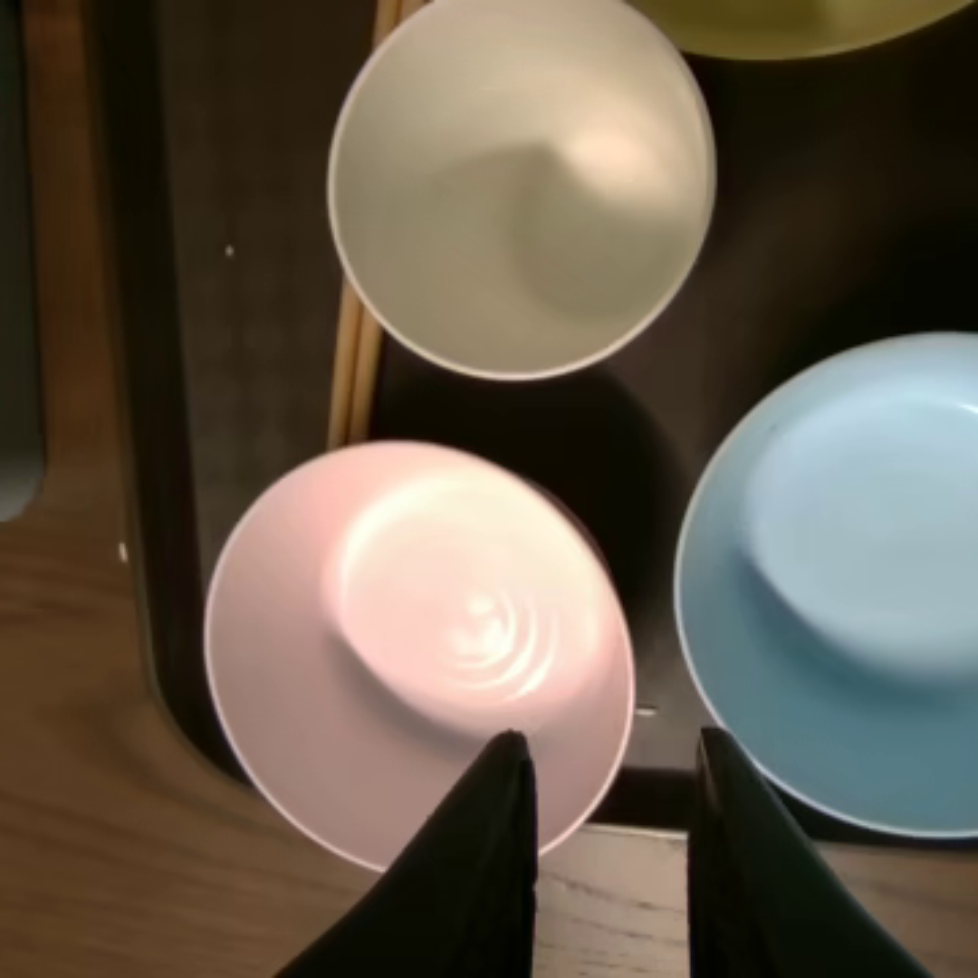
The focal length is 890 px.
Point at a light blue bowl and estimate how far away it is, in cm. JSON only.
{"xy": [949, 558], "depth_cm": 24.0}
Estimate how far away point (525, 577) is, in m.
0.264
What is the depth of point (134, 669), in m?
0.303
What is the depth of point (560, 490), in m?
0.265
